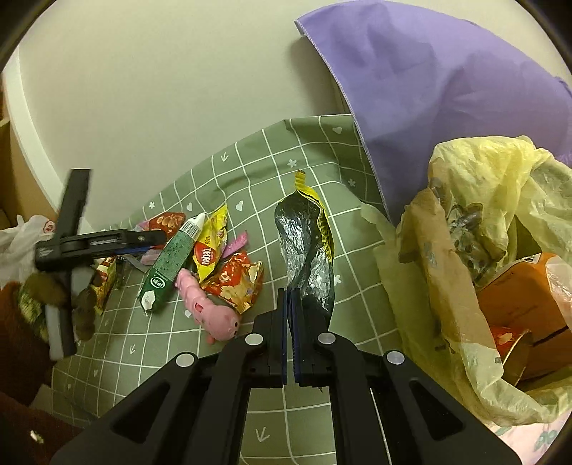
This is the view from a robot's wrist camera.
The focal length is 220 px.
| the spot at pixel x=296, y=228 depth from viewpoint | 126 mm |
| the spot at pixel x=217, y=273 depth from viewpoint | 260 mm |
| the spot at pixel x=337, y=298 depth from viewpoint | 218 mm |
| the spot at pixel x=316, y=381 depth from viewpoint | 65 mm |
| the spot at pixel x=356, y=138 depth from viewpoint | 250 mm |
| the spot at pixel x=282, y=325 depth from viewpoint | 89 mm |
